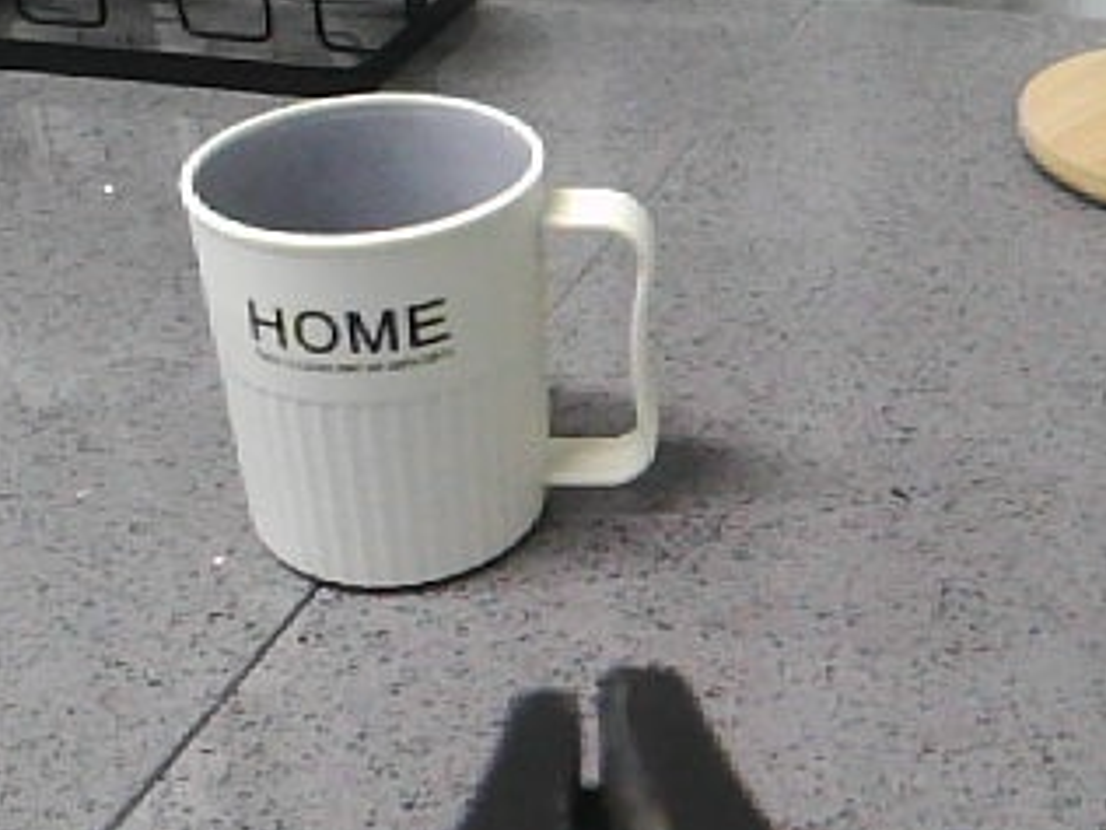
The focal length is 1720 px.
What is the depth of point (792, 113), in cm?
65.0
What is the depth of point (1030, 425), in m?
0.465
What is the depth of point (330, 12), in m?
0.746
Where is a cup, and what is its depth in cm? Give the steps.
Location: (376, 450)
Endpoints: (392, 95), (489, 557)
Apparent size = sqrt((489 - 392)^2 + (557 - 95)^2) = 472 px
Real size ≈ 11.5 cm
Distance from the camera = focal length * real size / apparent size = 1720 * 11.5 / 472 = 41.9 cm
